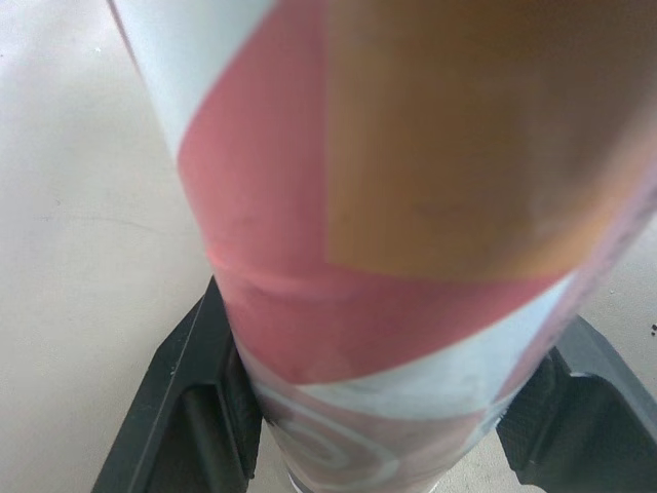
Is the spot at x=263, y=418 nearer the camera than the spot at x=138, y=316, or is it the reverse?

the spot at x=263, y=418

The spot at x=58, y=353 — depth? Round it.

10 centimeters

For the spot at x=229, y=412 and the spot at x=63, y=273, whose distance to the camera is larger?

the spot at x=63, y=273

